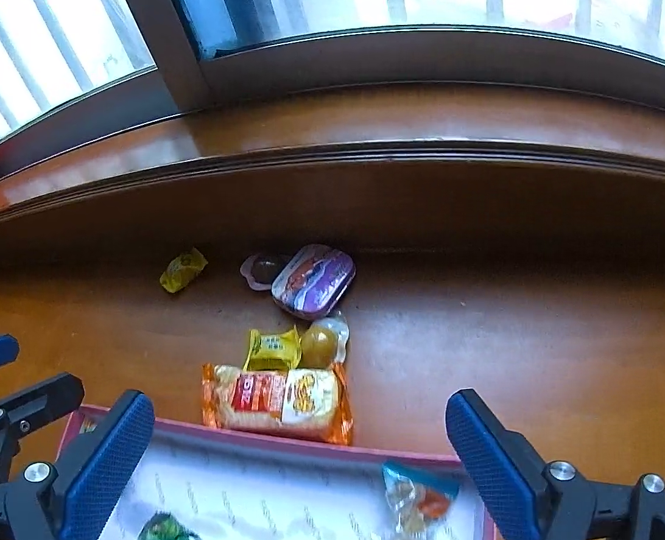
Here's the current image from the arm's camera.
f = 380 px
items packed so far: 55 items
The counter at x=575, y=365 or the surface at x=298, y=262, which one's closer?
counter at x=575, y=365
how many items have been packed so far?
55 items have been packed so far.
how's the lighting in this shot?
bright window, darker wooden area
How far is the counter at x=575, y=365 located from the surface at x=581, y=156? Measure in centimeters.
14.3
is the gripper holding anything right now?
no, it's open and empty
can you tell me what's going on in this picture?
a two-fingered gripper is over an open box with a few wrapped items in it, and more packaged snacks and a purple tin sit on a brown wooden surface by a window.
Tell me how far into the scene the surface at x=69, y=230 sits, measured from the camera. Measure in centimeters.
34.0
